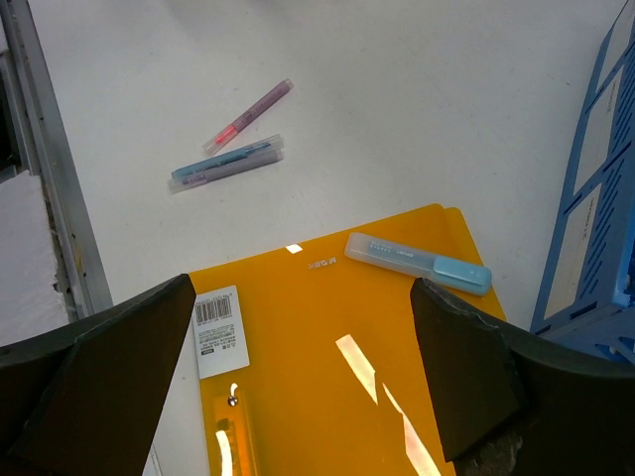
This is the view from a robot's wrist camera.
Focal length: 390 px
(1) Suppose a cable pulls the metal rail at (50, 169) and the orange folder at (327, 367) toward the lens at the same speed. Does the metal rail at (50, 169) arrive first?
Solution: No.
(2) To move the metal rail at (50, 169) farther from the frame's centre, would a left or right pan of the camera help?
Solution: Right.
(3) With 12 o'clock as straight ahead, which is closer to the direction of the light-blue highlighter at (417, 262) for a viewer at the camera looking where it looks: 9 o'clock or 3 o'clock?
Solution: 3 o'clock.
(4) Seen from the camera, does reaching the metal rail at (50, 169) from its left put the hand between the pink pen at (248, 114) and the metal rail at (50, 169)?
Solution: No.
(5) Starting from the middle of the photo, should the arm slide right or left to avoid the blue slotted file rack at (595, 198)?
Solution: Left.
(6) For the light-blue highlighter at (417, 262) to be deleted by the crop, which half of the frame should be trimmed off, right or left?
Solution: Right.
